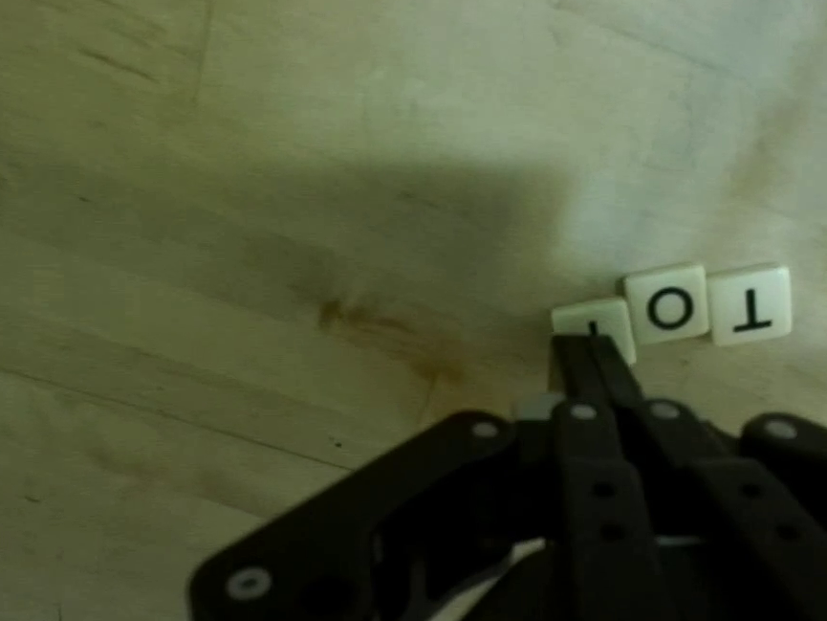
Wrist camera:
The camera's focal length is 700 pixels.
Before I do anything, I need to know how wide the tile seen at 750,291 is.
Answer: 1.9 centimetres.
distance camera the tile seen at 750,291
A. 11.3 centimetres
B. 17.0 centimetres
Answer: B. 17.0 centimetres
